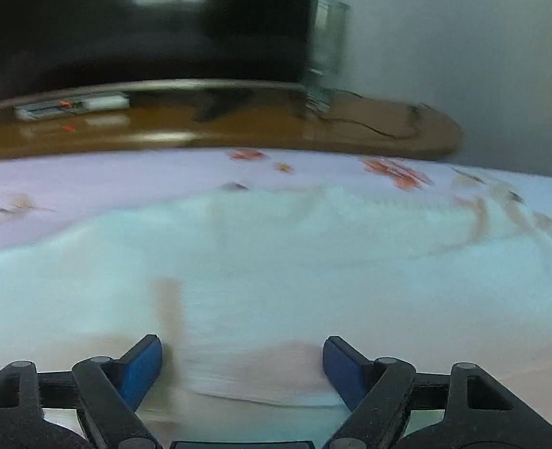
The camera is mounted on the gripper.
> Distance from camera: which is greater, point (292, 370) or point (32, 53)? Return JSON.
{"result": "point (32, 53)"}
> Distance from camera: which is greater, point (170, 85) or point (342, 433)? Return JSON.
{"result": "point (170, 85)"}
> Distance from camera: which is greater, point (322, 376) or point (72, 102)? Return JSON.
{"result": "point (72, 102)"}
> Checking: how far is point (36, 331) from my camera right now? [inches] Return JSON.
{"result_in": 5.7}
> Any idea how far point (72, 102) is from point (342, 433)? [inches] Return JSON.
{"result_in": 33.5}
